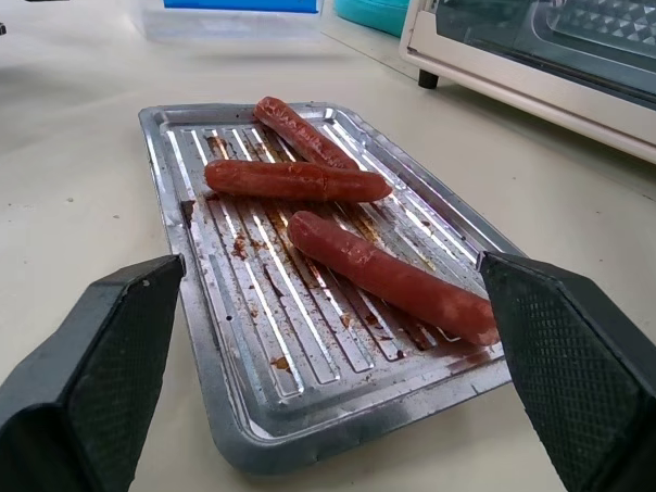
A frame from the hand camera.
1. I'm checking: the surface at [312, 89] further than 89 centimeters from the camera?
no
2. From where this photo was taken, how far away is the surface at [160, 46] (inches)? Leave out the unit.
15.7
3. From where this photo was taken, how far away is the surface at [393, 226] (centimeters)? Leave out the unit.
21.2
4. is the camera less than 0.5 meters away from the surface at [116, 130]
yes
